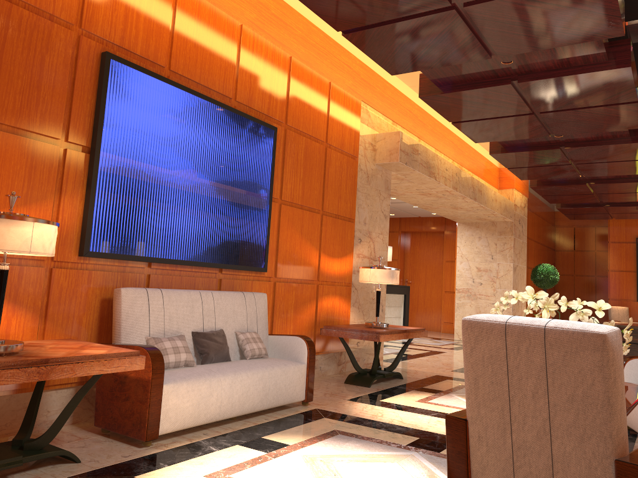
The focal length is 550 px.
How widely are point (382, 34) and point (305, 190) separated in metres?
1.89

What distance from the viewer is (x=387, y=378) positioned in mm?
6515

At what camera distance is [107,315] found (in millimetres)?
3929

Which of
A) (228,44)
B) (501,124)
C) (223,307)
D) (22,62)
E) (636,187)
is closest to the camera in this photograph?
(22,62)

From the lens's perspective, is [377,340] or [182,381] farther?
[377,340]

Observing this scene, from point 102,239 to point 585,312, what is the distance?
124 inches

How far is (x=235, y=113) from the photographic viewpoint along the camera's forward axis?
5.03 m

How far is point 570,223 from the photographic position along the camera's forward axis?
59.9ft

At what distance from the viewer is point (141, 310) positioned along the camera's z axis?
3.84 meters

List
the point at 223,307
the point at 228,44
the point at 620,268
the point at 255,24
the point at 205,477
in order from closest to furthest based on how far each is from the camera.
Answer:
the point at 205,477
the point at 223,307
the point at 228,44
the point at 255,24
the point at 620,268

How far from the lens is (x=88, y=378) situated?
379cm

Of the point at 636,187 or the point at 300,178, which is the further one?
the point at 636,187

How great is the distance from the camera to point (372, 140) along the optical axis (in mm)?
7499

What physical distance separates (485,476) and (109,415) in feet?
8.03

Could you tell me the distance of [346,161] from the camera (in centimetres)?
682

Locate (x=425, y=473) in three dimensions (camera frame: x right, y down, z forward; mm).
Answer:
(613, 1473, 3168)

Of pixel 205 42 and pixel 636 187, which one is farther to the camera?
pixel 636 187

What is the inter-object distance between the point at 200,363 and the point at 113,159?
1613 mm

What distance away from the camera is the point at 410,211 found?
13.3m

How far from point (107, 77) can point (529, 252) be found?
44.4 feet

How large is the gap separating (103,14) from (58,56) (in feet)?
1.70

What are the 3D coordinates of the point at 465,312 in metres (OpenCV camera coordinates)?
(3.38, 2.21, 12.78)

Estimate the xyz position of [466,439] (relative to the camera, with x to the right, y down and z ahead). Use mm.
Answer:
(551, 831, 2056)
